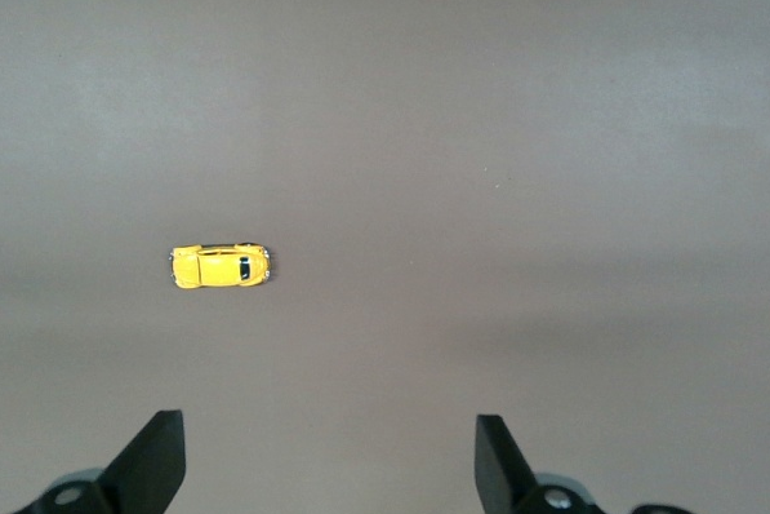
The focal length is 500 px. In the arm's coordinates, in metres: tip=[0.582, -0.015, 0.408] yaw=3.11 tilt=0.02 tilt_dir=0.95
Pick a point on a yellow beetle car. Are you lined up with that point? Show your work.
Yellow beetle car: pixel (236, 264)
Where the gripper would land: (358, 248)
Error right in the image ≈ -0.131 m
Error up in the image ≈ -0.012 m
Image right, in the arm's axes = (cos(yaw), sin(yaw)) = (cos(3.11), sin(3.11)) = (-1.000, 0.032)
Image up, in the arm's axes = (-sin(yaw), cos(yaw)) = (-0.032, -1.000)
Move = error right × image right + error up × image up = -0.131 × (-1.000, 0.032) + (-0.012) × (-0.032, -1.000) = (0.131, 0.008) m
Target = tip + move = (0.582, -0.015) + (0.131, 0.008) = (0.713, -0.007) m
Distance to move = √(0.131² + 0.008²) = 0.131 m
Lined up (within 0.02 m)? 0.131 ≥ 0.02, so no
